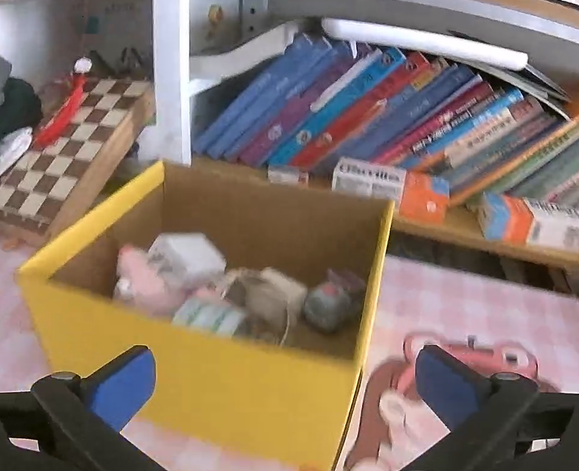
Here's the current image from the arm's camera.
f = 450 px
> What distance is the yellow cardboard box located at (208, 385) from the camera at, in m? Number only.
0.27
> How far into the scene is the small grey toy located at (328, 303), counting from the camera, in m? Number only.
0.40
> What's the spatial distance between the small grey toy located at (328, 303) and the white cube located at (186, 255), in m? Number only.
0.13
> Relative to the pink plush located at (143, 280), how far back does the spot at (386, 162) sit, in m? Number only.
0.23
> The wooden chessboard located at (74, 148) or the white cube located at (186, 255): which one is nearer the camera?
white cube
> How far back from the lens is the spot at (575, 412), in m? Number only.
0.07
